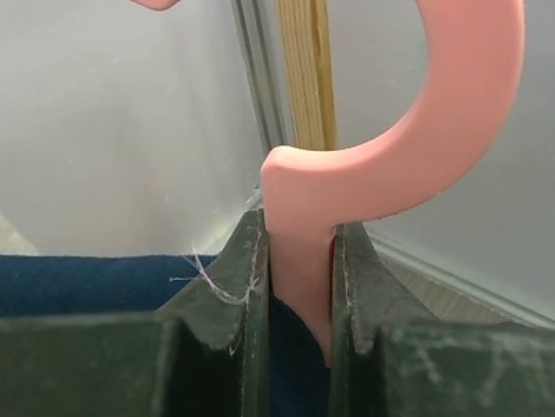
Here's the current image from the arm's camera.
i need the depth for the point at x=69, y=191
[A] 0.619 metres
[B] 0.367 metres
A
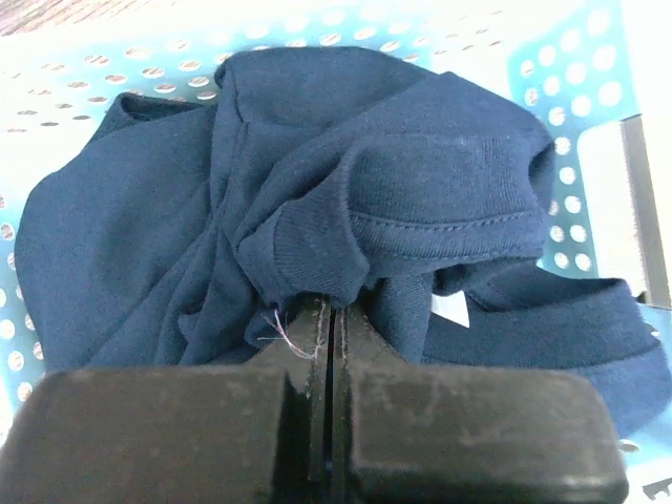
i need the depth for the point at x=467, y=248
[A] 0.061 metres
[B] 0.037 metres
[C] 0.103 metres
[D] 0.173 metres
C
